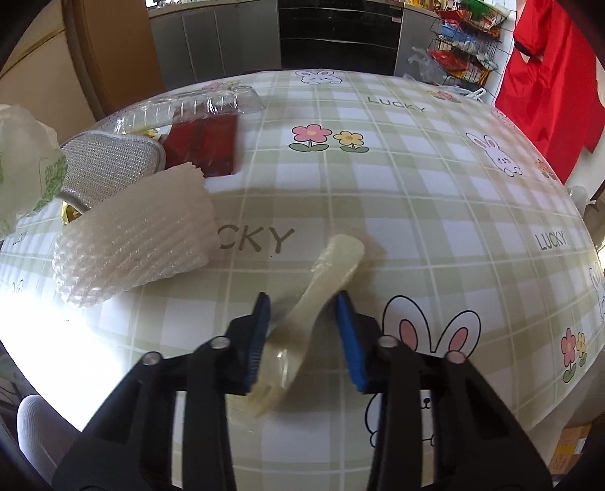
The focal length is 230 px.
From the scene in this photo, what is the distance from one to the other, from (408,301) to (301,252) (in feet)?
0.245

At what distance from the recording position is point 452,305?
0.126 meters

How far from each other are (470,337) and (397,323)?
0.184 feet

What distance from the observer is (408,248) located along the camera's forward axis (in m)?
0.150

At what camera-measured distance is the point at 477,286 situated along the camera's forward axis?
0.131 metres

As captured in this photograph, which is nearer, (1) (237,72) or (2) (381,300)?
(2) (381,300)

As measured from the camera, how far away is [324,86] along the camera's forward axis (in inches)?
12.24

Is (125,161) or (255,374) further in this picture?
(125,161)

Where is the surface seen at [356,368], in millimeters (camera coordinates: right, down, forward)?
(19, 45, 73)

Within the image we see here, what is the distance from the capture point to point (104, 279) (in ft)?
0.324

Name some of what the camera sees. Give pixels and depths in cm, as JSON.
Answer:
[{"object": "pale plastic spork", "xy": [321, 287], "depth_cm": 12.9}, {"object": "white foam wrap", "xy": [140, 242], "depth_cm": 10.8}, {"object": "red packet", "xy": [204, 149], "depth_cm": 19.6}]

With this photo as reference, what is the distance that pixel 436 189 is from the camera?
0.599 feet

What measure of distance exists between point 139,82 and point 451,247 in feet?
3.440

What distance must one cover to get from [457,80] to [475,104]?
92.2 cm

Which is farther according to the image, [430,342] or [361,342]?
[430,342]

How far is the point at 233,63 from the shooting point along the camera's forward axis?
134.3 cm

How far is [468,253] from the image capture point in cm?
14.6

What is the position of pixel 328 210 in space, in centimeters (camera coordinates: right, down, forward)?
(1.8, -2.3, 16.8)
